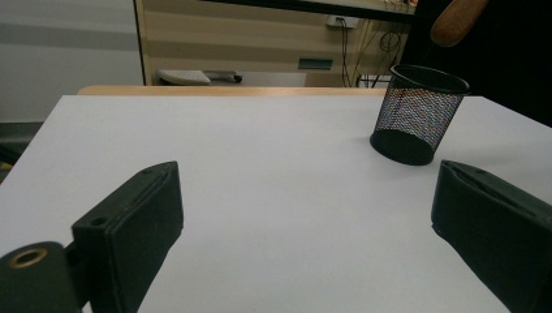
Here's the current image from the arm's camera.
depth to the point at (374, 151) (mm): 357
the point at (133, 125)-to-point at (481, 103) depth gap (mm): 264
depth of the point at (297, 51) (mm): 1535
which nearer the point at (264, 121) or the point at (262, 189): point at (262, 189)
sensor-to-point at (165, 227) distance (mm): 81
